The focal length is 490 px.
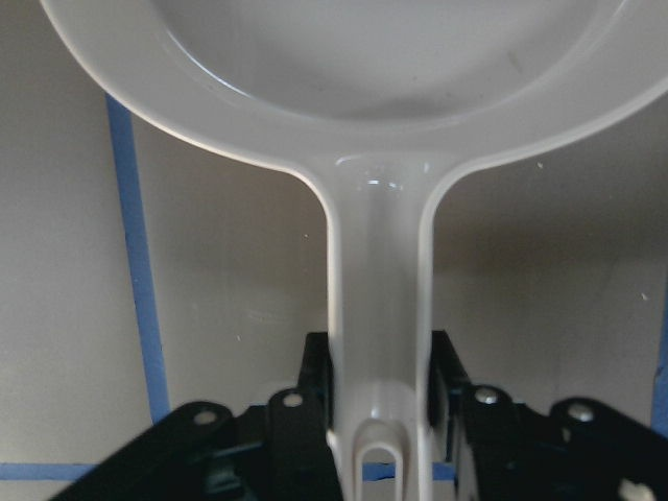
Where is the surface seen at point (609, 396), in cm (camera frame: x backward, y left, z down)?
(-22.5, -12.3, 6.8)

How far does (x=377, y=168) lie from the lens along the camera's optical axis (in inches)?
5.86

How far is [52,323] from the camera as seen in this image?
0.228 metres

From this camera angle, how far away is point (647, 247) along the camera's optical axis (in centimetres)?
21.0

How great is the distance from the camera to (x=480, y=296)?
0.712 ft

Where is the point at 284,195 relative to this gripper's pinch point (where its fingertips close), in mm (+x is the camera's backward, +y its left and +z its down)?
(-52, 37, -61)

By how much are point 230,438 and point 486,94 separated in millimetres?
146

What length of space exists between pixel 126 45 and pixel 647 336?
0.787 feet

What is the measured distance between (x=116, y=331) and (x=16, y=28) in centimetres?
13.5

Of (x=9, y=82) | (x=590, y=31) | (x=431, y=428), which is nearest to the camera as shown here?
(x=431, y=428)

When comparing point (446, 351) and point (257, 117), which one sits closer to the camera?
point (446, 351)

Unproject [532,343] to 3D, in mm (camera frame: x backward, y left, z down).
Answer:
(-221, -86, 43)

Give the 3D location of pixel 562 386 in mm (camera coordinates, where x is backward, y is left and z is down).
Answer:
(-225, -101, 64)

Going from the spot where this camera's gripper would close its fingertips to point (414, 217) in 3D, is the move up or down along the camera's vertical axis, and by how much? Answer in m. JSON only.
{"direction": "up", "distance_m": 0.048}

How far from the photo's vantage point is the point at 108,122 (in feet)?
0.679

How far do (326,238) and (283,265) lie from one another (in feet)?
0.078

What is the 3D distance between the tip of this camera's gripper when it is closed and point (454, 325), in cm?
7.3

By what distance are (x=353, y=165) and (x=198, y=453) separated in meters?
0.090

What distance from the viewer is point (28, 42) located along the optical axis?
0.201 meters

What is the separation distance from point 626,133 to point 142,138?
20.2 centimetres

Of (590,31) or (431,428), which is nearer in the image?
(431,428)

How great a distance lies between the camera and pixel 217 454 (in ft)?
0.326

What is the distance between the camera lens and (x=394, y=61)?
18.0 cm

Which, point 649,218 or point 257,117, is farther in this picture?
point 649,218

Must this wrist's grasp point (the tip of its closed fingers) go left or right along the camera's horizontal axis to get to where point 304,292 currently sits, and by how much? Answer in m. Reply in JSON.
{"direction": "left", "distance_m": 0.029}

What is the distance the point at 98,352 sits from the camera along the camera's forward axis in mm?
230

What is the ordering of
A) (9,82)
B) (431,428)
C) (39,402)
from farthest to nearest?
(39,402)
(9,82)
(431,428)
